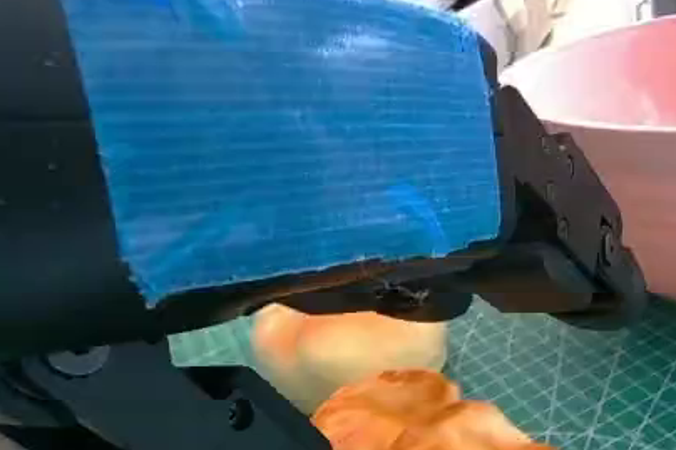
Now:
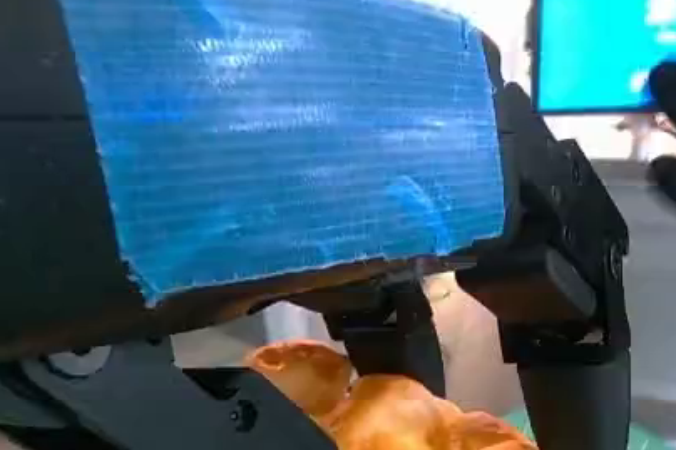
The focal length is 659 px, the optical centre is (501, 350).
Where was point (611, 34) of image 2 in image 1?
out of view
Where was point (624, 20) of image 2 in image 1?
out of view
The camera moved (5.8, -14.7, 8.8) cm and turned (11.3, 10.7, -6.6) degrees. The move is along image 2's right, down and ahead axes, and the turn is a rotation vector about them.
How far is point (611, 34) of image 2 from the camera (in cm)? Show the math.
In image 1: out of view, so can't triangulate
Depth ≈ 114.2 cm
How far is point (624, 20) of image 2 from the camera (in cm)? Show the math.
In image 1: out of view, so can't triangulate
Depth ≈ 113.8 cm
